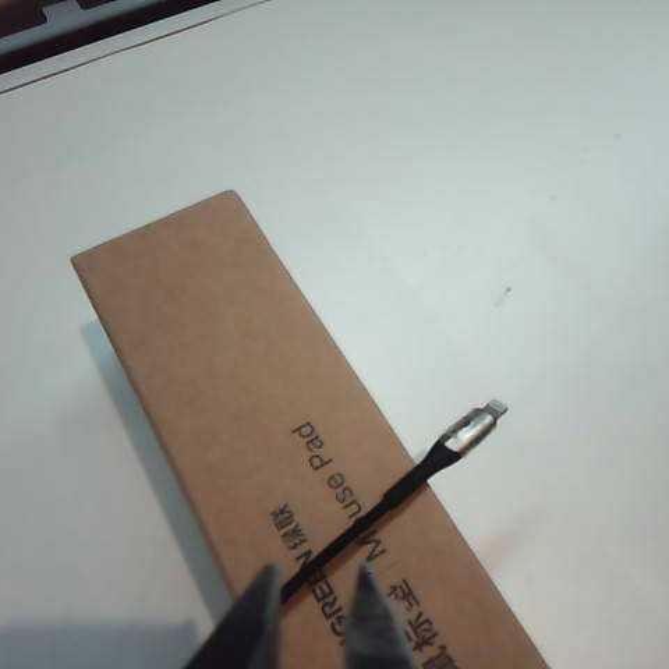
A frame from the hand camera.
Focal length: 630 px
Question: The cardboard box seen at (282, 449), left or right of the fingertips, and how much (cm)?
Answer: 2.2 centimeters to the left

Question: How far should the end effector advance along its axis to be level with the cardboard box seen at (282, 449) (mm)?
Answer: roughly 91 millimeters

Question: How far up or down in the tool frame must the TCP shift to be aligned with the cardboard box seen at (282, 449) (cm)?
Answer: 4.8 centimeters down

